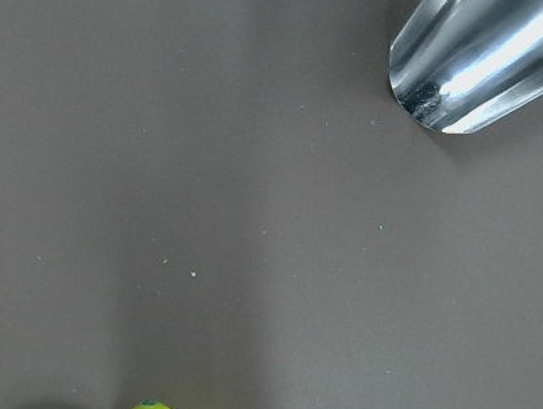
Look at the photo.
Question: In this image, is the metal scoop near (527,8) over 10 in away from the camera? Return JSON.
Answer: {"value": true}

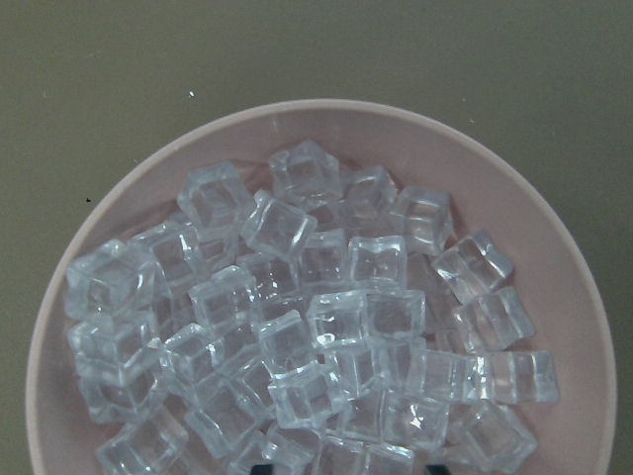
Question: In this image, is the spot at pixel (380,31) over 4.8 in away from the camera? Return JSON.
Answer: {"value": true}

